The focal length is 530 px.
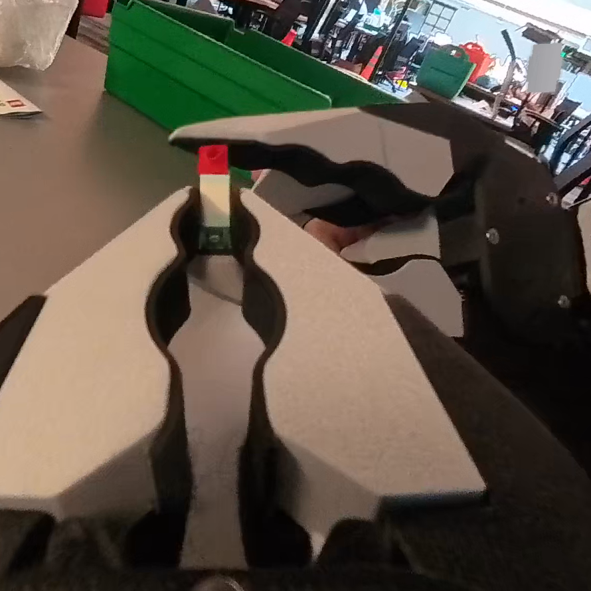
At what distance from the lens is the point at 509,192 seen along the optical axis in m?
0.207

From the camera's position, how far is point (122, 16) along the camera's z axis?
0.499m

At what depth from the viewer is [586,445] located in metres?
0.298

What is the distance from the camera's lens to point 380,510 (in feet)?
0.222

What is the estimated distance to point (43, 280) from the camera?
25.5 centimetres

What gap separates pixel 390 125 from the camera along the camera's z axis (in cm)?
18.0

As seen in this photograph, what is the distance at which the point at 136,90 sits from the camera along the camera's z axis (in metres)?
0.526

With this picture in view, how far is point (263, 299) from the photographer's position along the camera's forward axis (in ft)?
0.338

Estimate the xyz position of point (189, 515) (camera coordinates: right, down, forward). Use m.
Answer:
(-0.040, 0.076, 0.193)

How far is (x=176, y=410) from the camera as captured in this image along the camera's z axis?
0.076 meters
